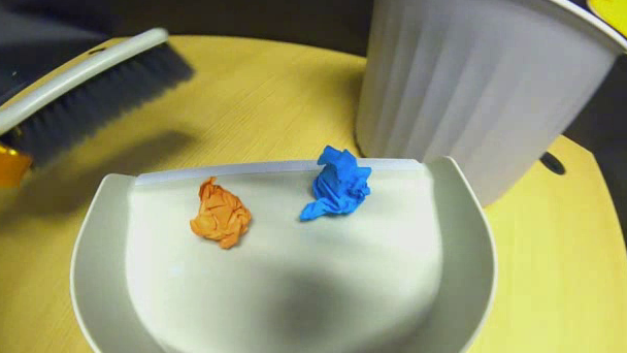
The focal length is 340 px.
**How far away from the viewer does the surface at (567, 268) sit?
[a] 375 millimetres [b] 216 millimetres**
[b]

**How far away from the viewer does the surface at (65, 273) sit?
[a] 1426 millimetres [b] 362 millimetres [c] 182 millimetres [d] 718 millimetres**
[c]

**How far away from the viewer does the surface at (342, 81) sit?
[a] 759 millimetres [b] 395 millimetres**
[b]

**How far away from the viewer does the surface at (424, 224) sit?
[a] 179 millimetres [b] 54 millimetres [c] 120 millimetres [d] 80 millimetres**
[a]

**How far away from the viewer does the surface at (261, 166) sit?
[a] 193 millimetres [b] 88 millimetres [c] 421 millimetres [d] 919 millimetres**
[a]

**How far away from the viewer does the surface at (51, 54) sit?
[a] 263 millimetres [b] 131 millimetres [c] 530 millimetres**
[c]

